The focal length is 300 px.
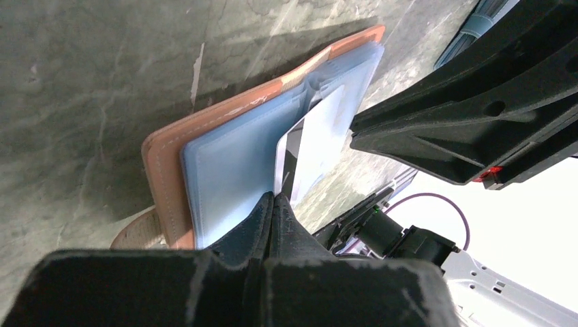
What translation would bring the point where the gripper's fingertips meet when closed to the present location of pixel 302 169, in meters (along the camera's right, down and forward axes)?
(0.014, -0.015, 0.020)

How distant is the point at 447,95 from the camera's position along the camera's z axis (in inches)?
6.73

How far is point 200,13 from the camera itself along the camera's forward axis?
99mm

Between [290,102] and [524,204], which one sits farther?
[524,204]

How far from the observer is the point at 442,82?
0.167 metres

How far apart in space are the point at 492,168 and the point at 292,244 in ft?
0.516

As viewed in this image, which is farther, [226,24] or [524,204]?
[524,204]

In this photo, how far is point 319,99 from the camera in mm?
137

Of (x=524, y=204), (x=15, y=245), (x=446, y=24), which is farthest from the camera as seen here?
(x=524, y=204)

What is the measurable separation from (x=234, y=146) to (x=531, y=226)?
2.373 ft

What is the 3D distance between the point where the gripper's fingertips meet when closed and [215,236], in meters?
0.034

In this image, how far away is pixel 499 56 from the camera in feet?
0.498

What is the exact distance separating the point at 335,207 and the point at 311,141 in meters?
0.222

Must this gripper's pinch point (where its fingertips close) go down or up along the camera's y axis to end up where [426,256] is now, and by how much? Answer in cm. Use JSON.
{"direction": "down", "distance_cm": 11.5}

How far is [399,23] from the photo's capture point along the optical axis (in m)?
0.206

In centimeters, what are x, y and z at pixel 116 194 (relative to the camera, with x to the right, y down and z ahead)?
(-6.9, 1.2, 11.7)

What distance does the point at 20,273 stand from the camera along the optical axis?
0.349ft

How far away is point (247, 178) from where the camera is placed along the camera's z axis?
0.130 meters

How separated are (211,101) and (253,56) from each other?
2.6 cm

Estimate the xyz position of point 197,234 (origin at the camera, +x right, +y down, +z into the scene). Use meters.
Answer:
(-0.039, 0.029, 0.126)

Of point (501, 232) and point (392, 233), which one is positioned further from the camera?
point (501, 232)

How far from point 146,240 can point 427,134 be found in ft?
0.529

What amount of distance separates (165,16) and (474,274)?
1.507ft

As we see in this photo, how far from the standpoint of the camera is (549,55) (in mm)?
144

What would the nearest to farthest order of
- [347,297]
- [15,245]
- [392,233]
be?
[347,297], [15,245], [392,233]

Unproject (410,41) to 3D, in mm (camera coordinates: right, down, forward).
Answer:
(100, -101, 238)

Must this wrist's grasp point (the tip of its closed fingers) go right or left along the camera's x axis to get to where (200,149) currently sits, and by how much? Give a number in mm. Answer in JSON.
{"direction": "left", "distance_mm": 22}
